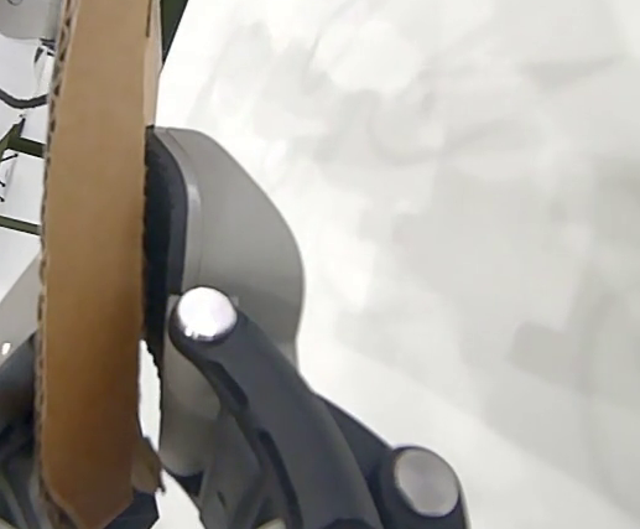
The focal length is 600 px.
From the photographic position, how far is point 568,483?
9.50 inches

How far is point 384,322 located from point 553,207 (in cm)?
10.6

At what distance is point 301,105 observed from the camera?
0.424 meters

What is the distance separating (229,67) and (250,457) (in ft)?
1.634

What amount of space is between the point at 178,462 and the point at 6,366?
30mm

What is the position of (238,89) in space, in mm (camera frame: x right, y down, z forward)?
(-69, -156, 507)

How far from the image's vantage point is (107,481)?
8.6cm

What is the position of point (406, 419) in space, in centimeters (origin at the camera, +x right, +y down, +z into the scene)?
(3.9, 7.0, 30.8)

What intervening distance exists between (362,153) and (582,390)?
0.176 metres

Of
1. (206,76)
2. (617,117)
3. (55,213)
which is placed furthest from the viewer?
(206,76)

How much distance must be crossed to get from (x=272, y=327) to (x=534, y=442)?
7.35 inches

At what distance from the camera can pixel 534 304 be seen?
261mm

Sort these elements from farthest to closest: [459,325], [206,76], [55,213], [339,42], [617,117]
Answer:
[206,76], [339,42], [459,325], [617,117], [55,213]

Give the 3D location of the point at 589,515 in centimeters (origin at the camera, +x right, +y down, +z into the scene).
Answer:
(8.9, 8.3, 23.4)

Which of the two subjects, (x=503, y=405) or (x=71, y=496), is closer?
(x=71, y=496)

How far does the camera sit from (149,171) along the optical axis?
98 millimetres

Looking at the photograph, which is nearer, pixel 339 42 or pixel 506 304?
pixel 506 304

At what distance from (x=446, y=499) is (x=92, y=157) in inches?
2.52

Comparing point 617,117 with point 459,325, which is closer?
point 617,117

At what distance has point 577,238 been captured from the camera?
0.817 feet

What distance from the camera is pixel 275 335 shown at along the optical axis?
9.8 cm

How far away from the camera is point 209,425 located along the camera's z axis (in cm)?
8.7

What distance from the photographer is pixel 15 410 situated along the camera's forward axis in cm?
7.5
